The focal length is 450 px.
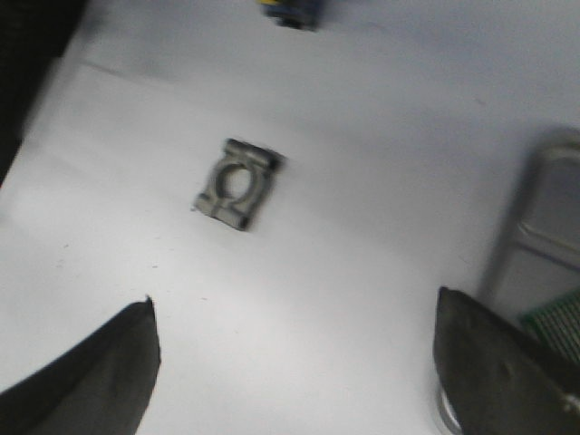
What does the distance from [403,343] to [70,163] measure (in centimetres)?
30.0

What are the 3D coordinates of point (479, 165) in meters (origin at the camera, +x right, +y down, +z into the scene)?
(0.100, -0.022, 0.233)

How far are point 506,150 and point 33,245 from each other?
13.96 inches

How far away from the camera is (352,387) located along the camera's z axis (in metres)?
0.23

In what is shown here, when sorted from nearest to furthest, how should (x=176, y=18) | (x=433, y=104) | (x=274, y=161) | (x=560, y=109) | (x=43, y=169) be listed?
(x=560, y=109), (x=433, y=104), (x=274, y=161), (x=176, y=18), (x=43, y=169)

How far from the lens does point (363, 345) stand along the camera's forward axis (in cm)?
23.7

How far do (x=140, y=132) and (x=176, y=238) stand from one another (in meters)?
0.10

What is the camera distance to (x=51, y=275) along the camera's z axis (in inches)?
13.84

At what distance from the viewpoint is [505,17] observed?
0.799 ft

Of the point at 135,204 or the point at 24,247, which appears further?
the point at 24,247

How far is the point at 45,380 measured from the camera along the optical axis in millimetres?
79

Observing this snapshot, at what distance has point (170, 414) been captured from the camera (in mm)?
276

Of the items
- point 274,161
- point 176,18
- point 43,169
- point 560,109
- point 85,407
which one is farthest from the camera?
point 43,169

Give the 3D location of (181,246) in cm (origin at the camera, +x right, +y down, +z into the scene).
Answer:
(-7.2, 2.6, 30.3)

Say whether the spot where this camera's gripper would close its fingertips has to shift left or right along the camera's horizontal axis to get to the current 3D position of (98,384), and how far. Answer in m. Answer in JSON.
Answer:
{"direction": "left", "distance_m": 0.038}

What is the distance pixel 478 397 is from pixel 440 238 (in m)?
0.15

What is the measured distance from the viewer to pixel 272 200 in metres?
0.28

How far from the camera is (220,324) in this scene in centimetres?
27.6

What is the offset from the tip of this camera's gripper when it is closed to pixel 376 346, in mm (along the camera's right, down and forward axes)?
(44, 41, 118)

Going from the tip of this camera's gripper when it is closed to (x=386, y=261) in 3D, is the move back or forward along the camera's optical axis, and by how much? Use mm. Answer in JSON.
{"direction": "forward", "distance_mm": 125}

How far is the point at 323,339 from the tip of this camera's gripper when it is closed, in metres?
0.14

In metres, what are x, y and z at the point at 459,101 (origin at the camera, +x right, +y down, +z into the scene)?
(0.094, -0.057, 0.245)

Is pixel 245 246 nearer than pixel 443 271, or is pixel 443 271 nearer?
pixel 443 271

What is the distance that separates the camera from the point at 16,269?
37.0cm

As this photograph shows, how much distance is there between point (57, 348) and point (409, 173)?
0.28 meters

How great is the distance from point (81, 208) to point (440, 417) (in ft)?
0.96

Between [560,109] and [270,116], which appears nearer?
[560,109]
